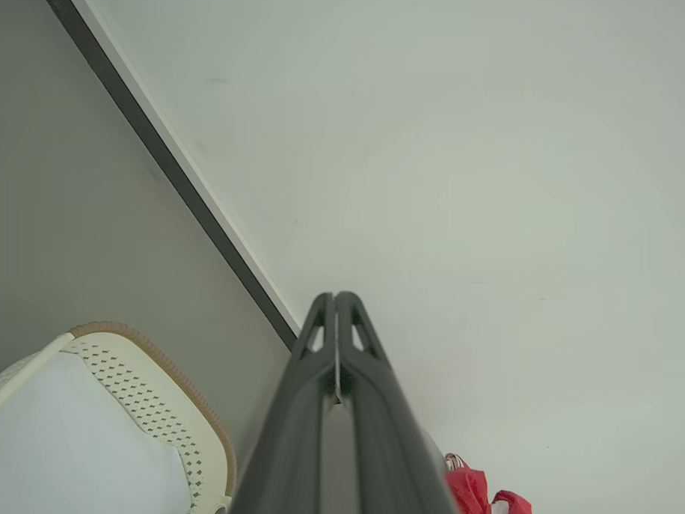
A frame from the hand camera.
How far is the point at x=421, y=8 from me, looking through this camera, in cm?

roughly 52.5 cm

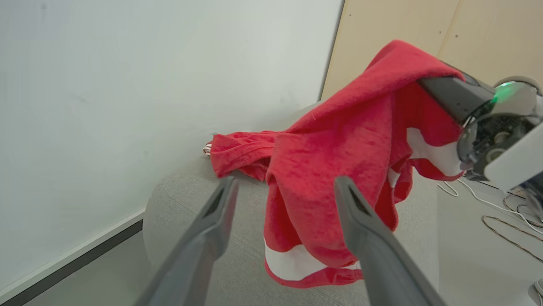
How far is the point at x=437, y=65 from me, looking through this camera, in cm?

roughly 16.8 cm

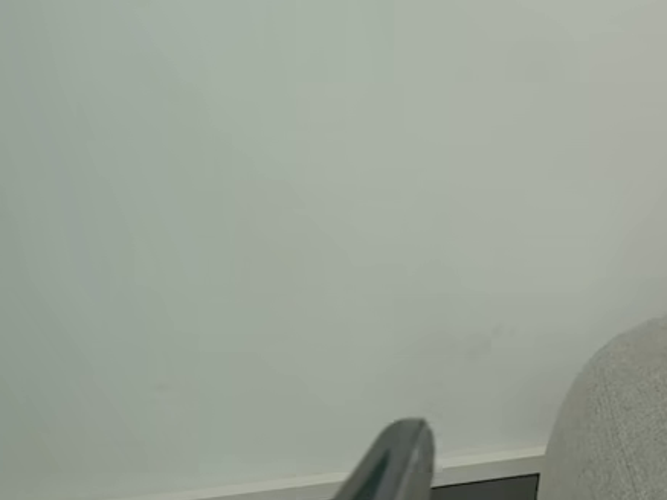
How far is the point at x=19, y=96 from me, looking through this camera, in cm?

roughly 65.9 cm

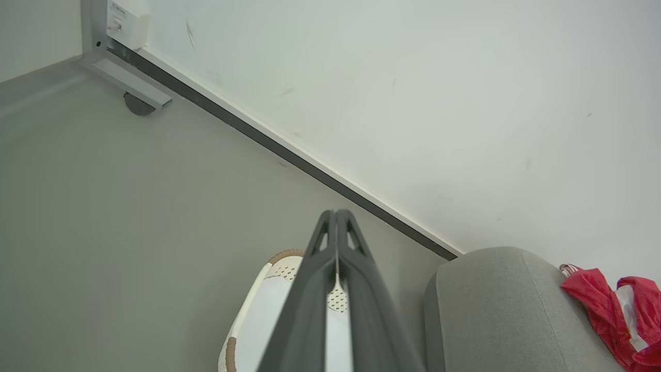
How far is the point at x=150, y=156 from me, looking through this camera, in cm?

roughly 57.3 cm

